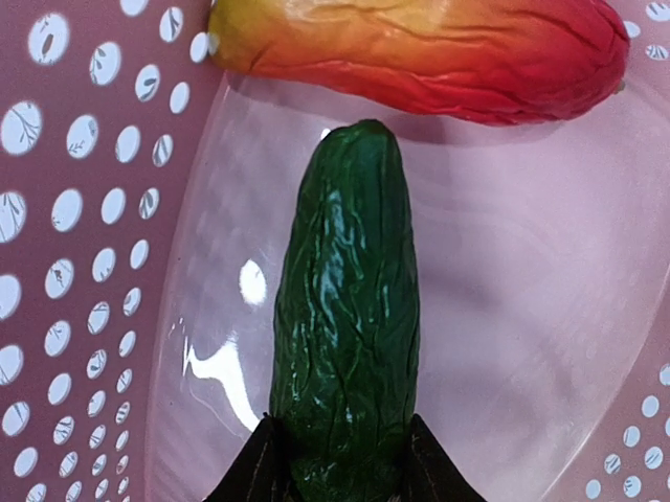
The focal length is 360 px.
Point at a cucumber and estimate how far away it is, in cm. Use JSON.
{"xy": [351, 315], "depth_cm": 7.2}
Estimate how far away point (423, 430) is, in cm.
8.0
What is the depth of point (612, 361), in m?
0.113
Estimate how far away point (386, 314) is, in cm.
7.3
